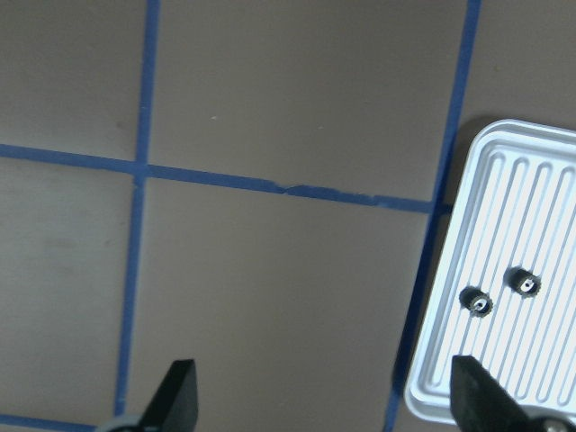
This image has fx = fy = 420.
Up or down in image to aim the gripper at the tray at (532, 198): up
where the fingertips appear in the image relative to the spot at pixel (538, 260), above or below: below
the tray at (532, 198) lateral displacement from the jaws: right 182 millimeters
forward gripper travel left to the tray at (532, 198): 183 millimeters
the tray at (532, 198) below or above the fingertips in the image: above
